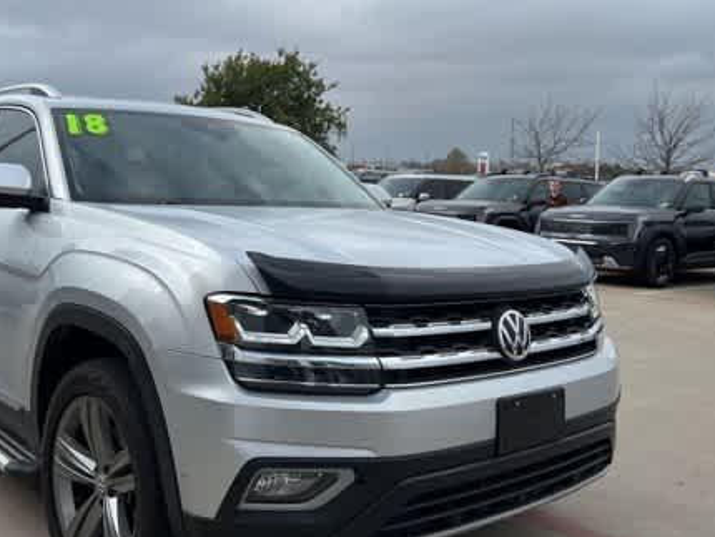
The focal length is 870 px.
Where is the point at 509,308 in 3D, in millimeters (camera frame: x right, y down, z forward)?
(480, 125, 2797)

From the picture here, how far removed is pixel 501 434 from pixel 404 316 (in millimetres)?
469

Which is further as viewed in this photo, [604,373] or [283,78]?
[283,78]

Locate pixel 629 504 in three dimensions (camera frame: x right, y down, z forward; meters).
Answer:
(1.24, 1.07, 4.09)

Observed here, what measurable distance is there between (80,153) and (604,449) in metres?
2.29

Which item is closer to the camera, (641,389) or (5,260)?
(5,260)

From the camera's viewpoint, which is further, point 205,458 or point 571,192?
point 571,192

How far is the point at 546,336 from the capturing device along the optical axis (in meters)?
2.96

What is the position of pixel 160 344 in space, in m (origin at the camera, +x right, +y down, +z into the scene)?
(-0.56, 0.22, 2.45)

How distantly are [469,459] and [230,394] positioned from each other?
731 millimetres

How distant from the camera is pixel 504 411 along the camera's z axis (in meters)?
2.64

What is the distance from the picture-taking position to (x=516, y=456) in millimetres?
2683

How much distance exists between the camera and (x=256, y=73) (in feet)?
119

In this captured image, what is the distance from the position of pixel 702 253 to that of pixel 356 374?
1258cm

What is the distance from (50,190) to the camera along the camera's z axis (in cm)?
329

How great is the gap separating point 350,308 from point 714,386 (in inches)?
194

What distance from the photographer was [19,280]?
3222 millimetres

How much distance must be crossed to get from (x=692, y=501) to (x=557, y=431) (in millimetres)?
1713

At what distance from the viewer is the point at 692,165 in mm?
43688

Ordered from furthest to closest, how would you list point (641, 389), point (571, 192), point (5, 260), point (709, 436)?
point (571, 192), point (641, 389), point (709, 436), point (5, 260)

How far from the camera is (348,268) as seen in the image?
8.13 ft

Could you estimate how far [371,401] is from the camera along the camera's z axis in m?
2.41

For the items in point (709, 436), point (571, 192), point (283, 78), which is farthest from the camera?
point (283, 78)
